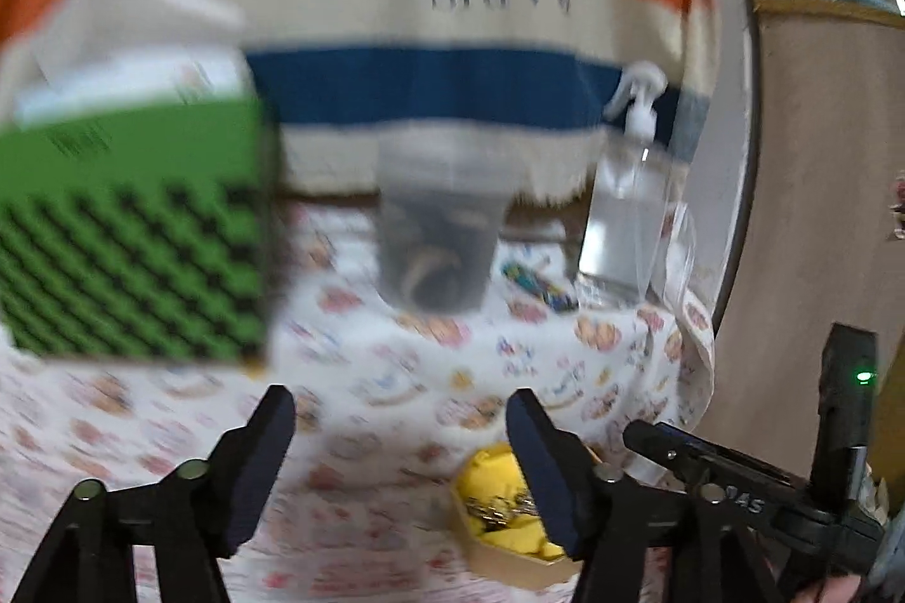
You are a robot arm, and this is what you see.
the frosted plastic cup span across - 3.0 in
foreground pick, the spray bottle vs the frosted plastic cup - the frosted plastic cup
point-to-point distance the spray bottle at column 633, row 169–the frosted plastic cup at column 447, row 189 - 7.4 in
